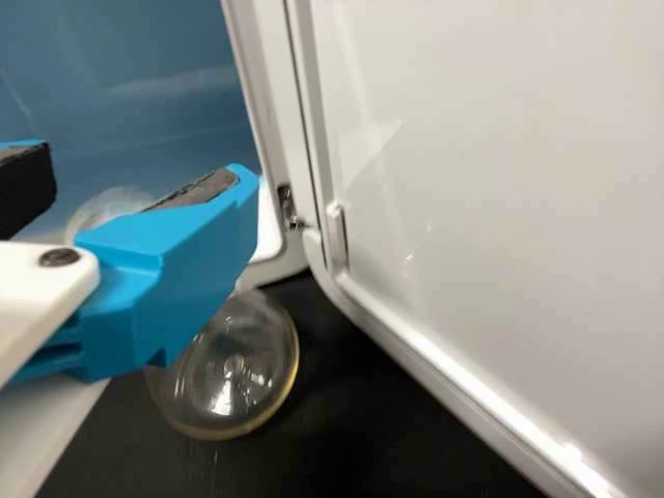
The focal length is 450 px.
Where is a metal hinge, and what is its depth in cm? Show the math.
Location: (294, 223)
Opposite edges: (279, 187), (297, 230)
Apparent size = sqrt((297 - 279)^2 + (230 - 187)^2) = 47 px
Physical size ≈ 2.8 cm
Distance = focal length * physical size / apparent size = 450 * 2.8 / 47 = 26.8 cm
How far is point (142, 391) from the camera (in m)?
0.278
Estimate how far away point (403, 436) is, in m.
0.235
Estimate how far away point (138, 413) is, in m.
0.267
